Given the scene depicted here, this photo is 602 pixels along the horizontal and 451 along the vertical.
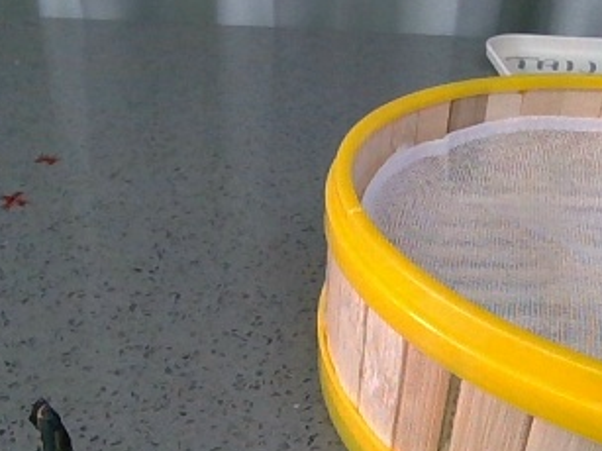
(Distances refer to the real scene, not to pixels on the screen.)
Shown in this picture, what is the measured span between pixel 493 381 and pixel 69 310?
0.174 metres

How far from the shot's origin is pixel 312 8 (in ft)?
2.250

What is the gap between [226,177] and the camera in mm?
393

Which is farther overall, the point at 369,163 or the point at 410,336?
the point at 369,163

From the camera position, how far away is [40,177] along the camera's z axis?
389 mm

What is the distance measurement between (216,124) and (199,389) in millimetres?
247

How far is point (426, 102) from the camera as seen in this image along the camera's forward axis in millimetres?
298

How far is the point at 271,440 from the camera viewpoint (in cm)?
22.3

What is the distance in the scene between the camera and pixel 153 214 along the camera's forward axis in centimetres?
35.5

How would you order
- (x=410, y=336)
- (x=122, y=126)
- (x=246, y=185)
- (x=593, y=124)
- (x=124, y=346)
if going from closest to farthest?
1. (x=410, y=336)
2. (x=124, y=346)
3. (x=593, y=124)
4. (x=246, y=185)
5. (x=122, y=126)

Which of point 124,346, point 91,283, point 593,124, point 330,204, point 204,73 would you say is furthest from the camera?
point 204,73

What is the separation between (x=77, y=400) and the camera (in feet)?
0.779

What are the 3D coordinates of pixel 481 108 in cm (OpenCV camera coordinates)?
(7.2, -4.6, 31.6)

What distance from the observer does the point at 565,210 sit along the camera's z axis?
11.85 inches

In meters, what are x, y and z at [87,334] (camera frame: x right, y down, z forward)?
(-0.073, 0.038, 0.270)

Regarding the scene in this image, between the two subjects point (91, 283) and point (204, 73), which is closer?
point (91, 283)

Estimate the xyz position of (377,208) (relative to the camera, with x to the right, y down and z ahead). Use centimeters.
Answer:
(2.6, -0.5, 26.5)

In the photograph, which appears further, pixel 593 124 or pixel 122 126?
pixel 122 126

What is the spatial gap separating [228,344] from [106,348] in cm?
4.1

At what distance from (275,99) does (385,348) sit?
34.3cm

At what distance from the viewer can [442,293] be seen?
0.567 ft

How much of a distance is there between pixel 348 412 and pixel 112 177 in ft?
0.718

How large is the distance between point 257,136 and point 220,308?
179 millimetres
